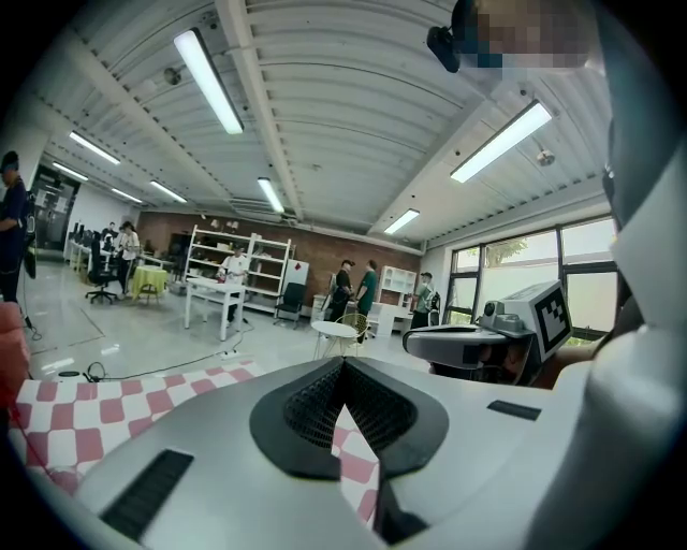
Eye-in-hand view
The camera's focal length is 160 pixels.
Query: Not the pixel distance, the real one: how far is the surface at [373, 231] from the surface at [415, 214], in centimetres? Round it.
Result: Estimated: 191 centimetres.
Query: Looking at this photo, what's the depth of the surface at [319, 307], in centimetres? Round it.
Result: That's 391 centimetres.
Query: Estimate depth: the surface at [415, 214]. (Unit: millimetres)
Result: I'd estimate 2498 millimetres.
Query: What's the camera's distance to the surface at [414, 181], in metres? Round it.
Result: Approximately 1.94 metres.
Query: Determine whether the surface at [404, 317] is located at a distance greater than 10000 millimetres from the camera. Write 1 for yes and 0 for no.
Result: 0
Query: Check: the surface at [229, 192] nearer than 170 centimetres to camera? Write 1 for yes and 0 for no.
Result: 0
